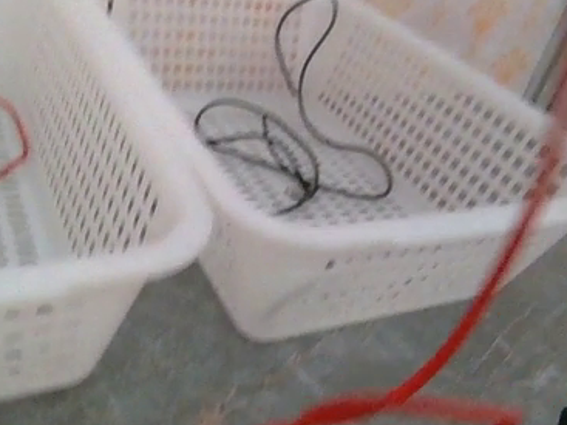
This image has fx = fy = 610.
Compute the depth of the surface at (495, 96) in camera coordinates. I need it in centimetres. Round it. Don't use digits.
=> Forty-three centimetres.
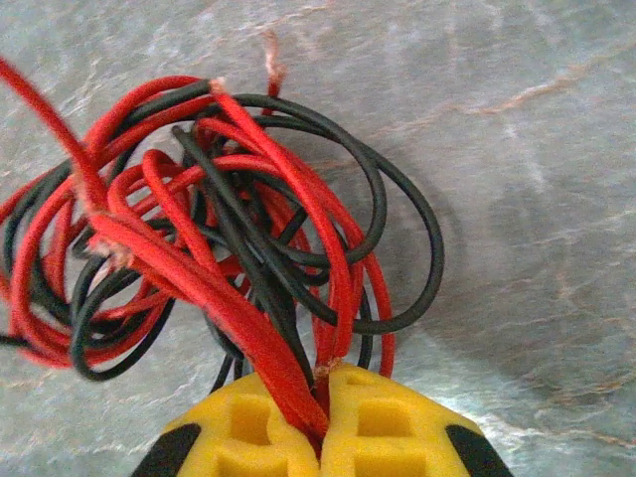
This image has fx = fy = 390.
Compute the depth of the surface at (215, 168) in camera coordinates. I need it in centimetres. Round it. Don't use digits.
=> Nine centimetres.
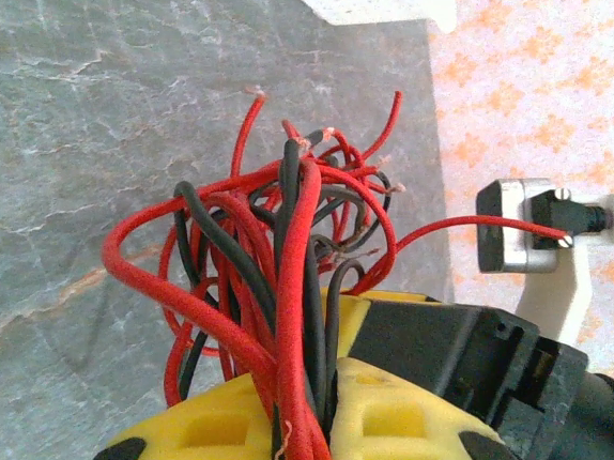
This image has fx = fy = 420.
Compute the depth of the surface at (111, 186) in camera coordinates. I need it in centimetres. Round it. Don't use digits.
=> Nineteen centimetres.
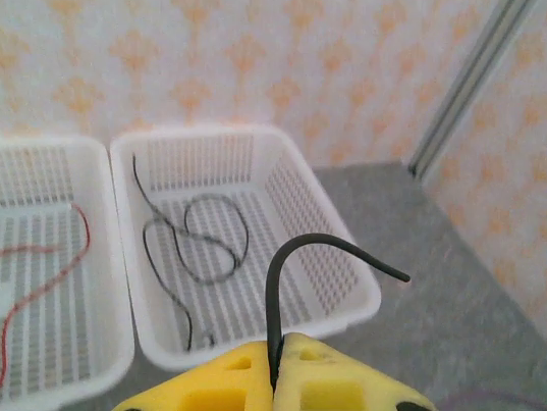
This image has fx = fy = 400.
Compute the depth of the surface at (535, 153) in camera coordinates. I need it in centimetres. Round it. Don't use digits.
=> Sixty-three centimetres.
